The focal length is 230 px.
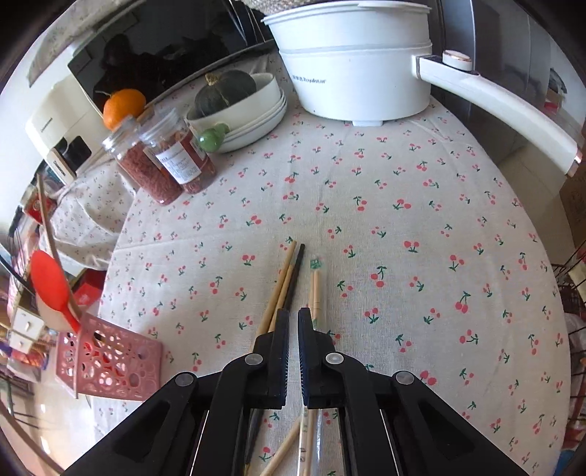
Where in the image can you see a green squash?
(227, 91)

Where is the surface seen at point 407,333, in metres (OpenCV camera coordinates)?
(0.083, 0.055, 0.144)

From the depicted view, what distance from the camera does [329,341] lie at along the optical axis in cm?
8.9

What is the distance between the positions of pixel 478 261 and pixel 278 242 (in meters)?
0.186

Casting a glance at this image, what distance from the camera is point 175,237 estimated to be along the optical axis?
260 mm

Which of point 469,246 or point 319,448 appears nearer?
point 319,448

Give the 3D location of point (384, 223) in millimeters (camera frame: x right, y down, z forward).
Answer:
(81, -31, 191)

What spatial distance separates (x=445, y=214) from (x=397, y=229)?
54 mm

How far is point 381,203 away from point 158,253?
0.271 metres

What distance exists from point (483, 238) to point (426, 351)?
0.117 m

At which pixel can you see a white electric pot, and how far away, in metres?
[351,73], 0.188 metres

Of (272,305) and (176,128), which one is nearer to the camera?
(272,305)

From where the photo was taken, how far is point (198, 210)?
0.269 meters

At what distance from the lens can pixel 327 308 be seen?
0.171m

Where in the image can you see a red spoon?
(49,282)

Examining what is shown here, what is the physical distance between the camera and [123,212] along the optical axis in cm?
47.5

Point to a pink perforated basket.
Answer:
[109, 362]

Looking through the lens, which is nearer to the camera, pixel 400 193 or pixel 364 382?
pixel 364 382

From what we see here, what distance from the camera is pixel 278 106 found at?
275 millimetres

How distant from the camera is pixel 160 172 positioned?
0.849ft

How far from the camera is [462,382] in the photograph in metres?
0.111

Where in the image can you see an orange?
(122, 106)
